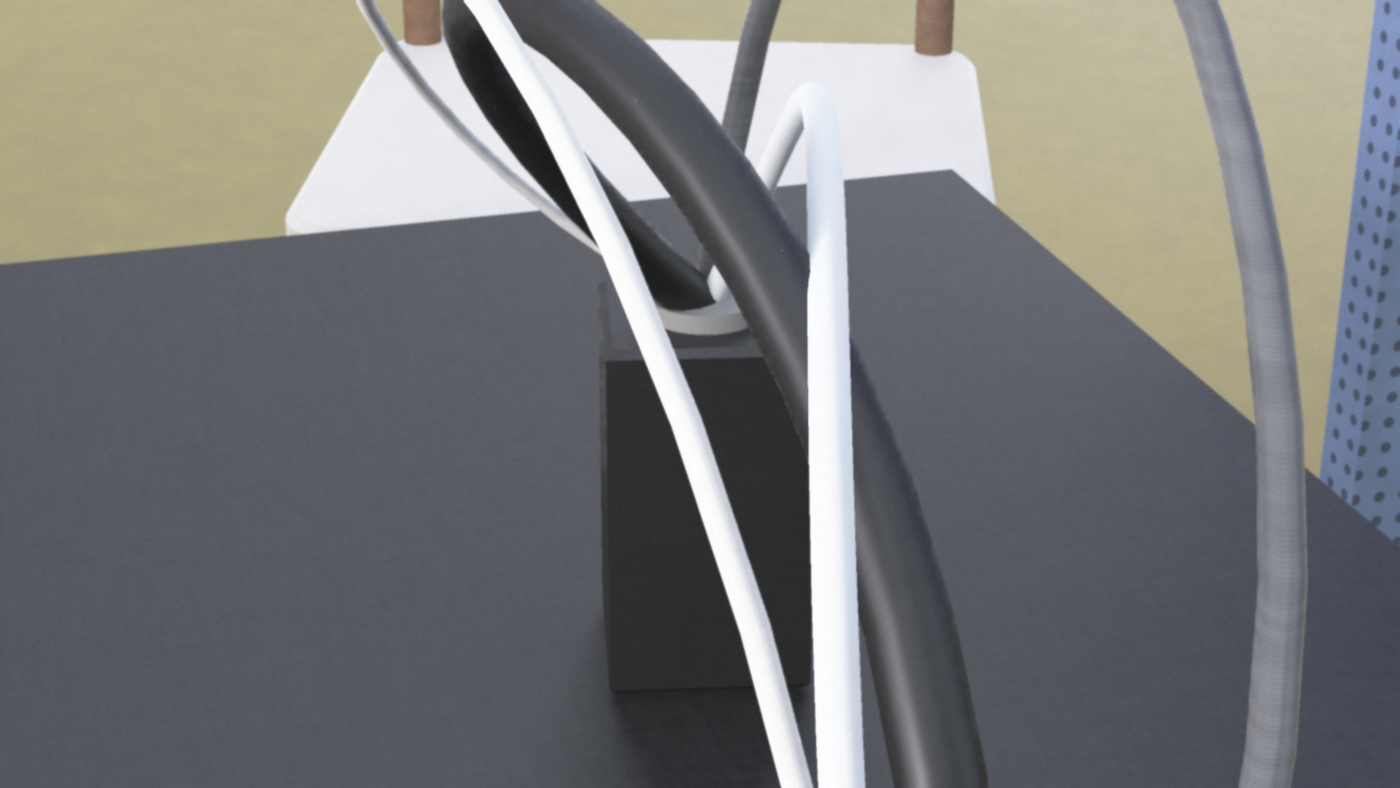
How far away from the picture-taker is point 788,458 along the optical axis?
644 millimetres

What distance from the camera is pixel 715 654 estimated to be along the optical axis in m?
0.666

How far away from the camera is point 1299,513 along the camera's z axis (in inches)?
15.43

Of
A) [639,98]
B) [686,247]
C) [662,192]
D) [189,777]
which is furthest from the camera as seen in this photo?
[662,192]

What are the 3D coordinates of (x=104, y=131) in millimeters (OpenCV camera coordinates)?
(-737, -325, 3129)

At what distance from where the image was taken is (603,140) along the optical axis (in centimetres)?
168.0

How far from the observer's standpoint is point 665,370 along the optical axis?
28.7cm

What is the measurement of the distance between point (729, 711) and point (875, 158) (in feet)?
3.347

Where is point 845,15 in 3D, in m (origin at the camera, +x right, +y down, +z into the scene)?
(0.208, -0.541, 3.614)

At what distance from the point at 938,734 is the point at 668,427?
0.967 ft

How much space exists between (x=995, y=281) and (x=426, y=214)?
675 mm

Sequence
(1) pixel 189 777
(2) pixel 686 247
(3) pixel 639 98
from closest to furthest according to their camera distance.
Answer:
(3) pixel 639 98 < (1) pixel 189 777 < (2) pixel 686 247

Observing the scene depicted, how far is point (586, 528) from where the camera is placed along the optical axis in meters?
0.757

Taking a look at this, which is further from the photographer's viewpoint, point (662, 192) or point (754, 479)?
point (662, 192)

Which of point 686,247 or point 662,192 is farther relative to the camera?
point 662,192

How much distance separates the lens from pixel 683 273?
63.4cm

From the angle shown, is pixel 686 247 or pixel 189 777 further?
pixel 686 247

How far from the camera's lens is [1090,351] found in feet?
2.887

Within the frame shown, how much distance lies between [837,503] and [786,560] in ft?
1.039

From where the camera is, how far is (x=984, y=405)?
839mm

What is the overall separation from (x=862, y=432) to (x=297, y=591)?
38.7 cm

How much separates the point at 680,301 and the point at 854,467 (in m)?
0.280

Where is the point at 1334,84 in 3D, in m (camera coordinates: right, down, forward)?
(0.835, -0.407, 3.325)
